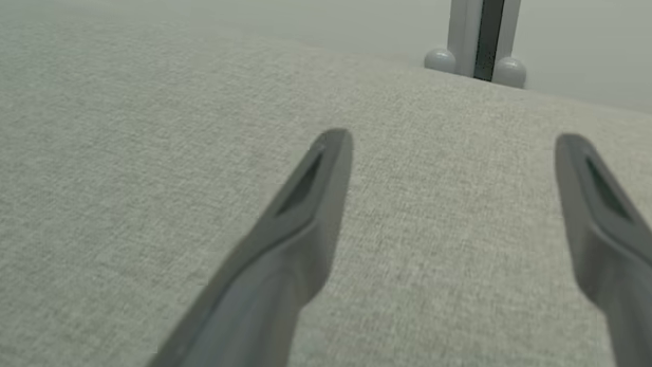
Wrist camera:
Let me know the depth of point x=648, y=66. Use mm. 495 mm
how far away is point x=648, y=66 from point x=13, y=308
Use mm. 564 mm
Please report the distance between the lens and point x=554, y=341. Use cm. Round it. 14 cm
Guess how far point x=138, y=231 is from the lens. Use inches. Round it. 7 in
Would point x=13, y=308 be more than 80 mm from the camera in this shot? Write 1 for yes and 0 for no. 1
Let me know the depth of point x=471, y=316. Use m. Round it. 0.15 m
